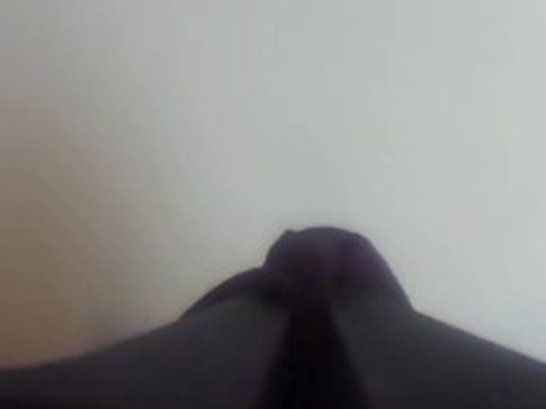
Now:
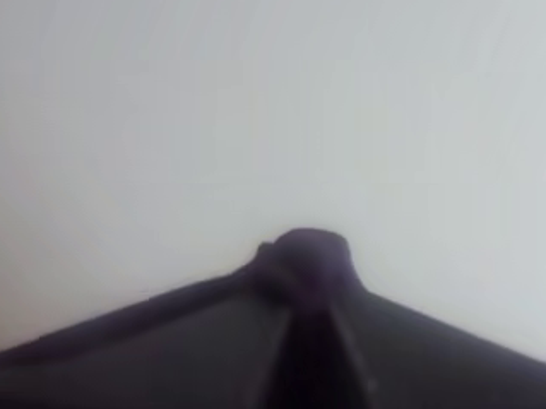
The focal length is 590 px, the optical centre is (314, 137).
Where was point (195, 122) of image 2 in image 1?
out of view
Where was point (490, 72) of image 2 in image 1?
out of view
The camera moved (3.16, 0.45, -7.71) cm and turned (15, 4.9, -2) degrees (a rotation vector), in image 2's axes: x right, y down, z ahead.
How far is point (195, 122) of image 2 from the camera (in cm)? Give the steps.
In image 1: out of view, so can't triangulate
Depth ~ 75.8 cm
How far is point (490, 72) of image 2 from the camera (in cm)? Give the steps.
In image 1: out of view, so can't triangulate
Depth ~ 63.3 cm
